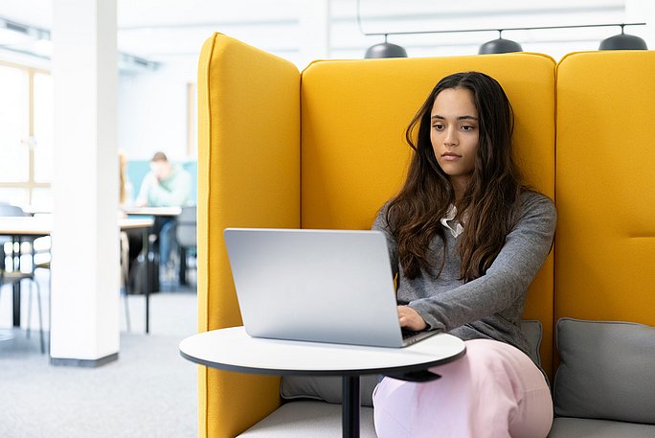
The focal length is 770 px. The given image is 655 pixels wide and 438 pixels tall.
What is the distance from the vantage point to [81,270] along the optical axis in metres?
4.13

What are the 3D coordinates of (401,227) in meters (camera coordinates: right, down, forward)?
(0.19, 0.02, 1.97)

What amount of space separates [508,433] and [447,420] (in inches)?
5.5

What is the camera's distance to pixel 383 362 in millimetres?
1189

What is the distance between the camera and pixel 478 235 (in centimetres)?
183

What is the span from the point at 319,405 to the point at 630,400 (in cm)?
76

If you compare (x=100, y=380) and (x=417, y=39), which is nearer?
(x=100, y=380)

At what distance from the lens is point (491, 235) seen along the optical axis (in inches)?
71.9

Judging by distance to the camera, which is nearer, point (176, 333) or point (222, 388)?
point (222, 388)

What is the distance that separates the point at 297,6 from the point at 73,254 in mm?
4940

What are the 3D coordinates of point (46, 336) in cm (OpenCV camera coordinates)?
(-189, 79, 514)

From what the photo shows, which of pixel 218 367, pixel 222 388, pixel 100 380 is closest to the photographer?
pixel 218 367

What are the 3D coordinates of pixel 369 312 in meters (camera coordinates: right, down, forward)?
(0.07, 0.16, 1.28)

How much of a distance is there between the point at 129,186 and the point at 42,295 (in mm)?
2280

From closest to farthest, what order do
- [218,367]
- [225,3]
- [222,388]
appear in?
[218,367]
[222,388]
[225,3]

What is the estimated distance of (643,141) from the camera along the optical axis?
6.43ft

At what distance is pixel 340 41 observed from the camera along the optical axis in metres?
10.3

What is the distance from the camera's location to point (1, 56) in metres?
9.91

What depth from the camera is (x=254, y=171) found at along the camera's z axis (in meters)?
1.93

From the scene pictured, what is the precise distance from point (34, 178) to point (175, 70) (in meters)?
2.80

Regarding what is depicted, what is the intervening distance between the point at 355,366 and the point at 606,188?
1099 mm

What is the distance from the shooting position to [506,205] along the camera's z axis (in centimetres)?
189
